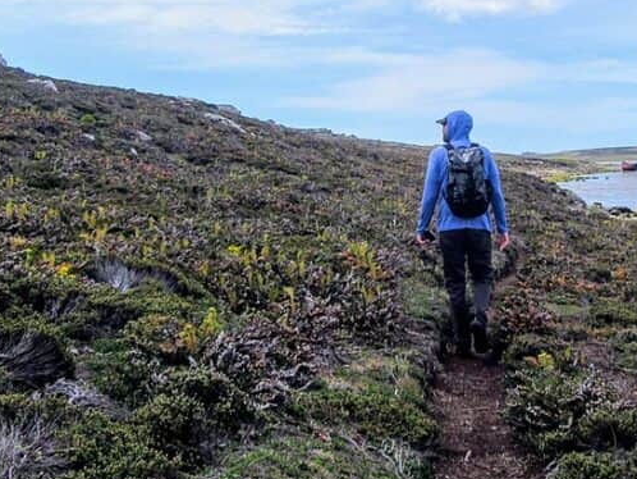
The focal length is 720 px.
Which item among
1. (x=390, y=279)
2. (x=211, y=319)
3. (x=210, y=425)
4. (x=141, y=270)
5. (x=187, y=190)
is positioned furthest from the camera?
(x=187, y=190)

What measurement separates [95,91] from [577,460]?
30529mm

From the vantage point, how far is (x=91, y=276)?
9.12 m

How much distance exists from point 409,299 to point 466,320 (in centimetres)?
129

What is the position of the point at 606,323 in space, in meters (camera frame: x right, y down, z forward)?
(4.48, 1.31, 10.72)

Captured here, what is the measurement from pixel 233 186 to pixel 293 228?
12.5 ft

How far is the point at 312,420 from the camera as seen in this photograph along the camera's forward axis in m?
6.54

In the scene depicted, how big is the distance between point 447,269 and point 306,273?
203 centimetres

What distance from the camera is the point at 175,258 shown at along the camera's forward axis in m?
10.4

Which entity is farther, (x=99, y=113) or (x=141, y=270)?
(x=99, y=113)

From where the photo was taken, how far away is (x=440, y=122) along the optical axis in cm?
957

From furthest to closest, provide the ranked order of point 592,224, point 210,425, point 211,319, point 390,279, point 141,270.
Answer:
point 592,224, point 390,279, point 141,270, point 211,319, point 210,425

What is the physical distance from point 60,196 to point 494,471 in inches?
368

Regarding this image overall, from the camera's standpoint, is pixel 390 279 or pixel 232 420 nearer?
pixel 232 420

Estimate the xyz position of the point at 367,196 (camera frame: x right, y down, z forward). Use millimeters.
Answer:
(1456, -1206, 20077)

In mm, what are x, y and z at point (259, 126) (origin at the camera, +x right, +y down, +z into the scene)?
(-2645, -5465, 35176)

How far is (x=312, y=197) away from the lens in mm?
17704

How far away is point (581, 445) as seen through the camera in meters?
6.69

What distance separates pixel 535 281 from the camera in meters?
13.3

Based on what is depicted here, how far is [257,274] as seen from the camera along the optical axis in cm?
997

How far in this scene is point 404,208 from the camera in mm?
18876

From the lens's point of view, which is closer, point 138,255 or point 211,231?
point 138,255

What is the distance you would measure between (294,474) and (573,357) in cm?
466
